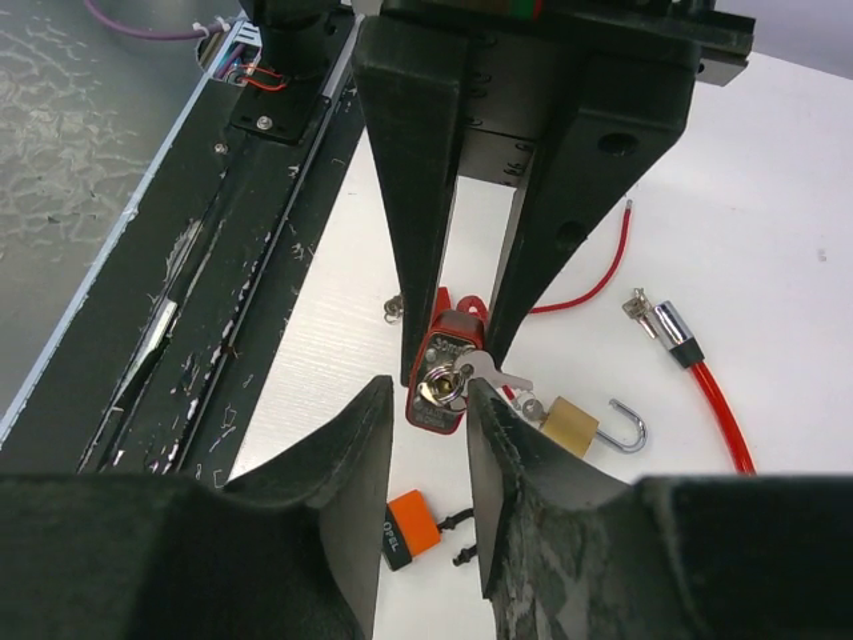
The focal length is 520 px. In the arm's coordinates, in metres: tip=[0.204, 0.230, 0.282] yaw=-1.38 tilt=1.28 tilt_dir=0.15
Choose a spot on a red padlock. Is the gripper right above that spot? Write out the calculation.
Red padlock: at (457, 332)
Spot straight below the gripper: (426, 396)
Offset right in the picture: about 0.009 m
Offset up in the picture: about 0.019 m
Picture right, in the arm's axes = (cos(yaw), sin(yaw)) = (cos(-1.38), sin(-1.38)) = (0.190, -0.982)
Picture up, in the arm's axes = (-sin(yaw), cos(yaw)) = (0.982, 0.190)
Move = offset right * picture right + offset up * picture up = 0.009 * (0.190, -0.982) + 0.019 * (0.982, 0.190) = (0.020, -0.005) m
Goal = tip + move = (0.204, 0.230) + (0.020, -0.005) = (0.224, 0.225) m
Length of the move = sqrt(0.020^2 + (-0.005)^2) = 0.021 m
Lined up (within 0.02 m)? 0.021 >= 0.02, so no
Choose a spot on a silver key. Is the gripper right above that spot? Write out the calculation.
Silver key: at (475, 363)
Spot straight below the gripper: (426, 396)
Offset right in the picture: about 0.014 m
Offset up in the picture: about 0.010 m
Picture right, in the arm's axes = (cos(yaw), sin(yaw)) = (cos(-1.38), sin(-1.38)) = (0.190, -0.982)
Picture up, in the arm's axes = (-sin(yaw), cos(yaw)) = (0.982, 0.190)
Move = offset right * picture right + offset up * picture up = 0.014 * (0.190, -0.982) + 0.010 * (0.982, 0.190) = (0.012, -0.012) m
Goal = tip + move = (0.204, 0.230) + (0.012, -0.012) = (0.216, 0.218) m
Length of the move = sqrt(0.012^2 + (-0.012)^2) = 0.017 m
Lined up (within 0.02 m)? 0.017 < 0.02, so yes
